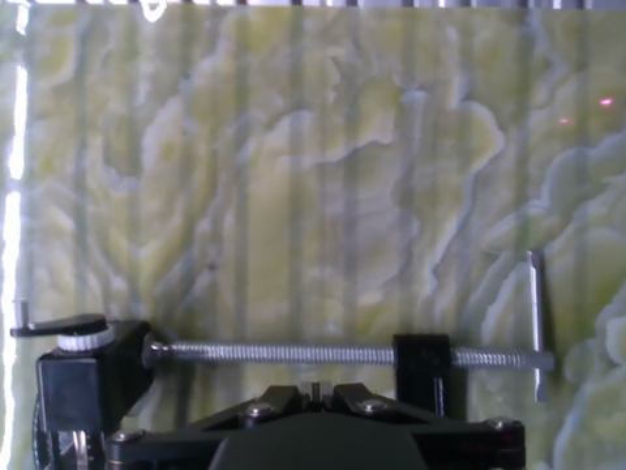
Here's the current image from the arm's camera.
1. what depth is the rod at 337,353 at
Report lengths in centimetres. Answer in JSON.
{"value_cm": 41.6}
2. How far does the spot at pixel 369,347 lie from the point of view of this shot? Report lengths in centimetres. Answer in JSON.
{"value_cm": 41.4}
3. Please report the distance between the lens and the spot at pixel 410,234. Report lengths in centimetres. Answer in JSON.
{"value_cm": 42.2}
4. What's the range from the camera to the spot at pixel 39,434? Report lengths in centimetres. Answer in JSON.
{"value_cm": 40.0}
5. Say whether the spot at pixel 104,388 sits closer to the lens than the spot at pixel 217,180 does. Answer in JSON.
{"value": true}
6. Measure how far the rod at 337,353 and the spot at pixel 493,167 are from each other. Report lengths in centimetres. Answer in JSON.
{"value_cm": 17.2}
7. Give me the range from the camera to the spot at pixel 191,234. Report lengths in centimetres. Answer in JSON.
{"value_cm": 43.6}
